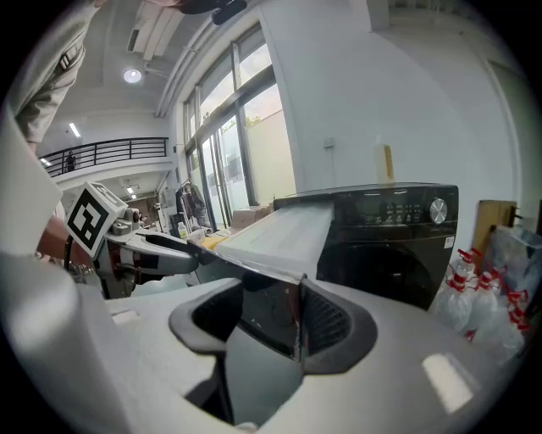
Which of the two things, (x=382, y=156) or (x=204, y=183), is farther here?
(x=204, y=183)

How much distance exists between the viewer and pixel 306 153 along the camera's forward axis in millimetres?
1107

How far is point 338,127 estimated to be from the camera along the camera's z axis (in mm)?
877

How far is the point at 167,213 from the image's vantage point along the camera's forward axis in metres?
3.786

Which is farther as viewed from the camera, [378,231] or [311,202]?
[311,202]

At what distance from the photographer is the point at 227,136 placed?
212.3cm

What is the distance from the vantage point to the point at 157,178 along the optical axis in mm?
4332

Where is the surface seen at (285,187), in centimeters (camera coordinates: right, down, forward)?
(17.7, -40.3, 169.1)

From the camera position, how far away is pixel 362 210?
0.289 meters

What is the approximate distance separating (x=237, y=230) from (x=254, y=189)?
79.9cm

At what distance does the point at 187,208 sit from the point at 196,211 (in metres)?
0.265

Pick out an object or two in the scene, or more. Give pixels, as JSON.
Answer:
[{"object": "panel", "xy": [271, 318]}]

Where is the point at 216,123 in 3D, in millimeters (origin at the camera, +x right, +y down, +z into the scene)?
(-1148, -1930, 2153)

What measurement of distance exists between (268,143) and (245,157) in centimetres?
47.0

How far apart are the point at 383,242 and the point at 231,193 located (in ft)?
8.119

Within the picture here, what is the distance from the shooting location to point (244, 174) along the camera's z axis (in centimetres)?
202.4

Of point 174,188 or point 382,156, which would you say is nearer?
point 382,156

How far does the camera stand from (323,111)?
2.951 ft
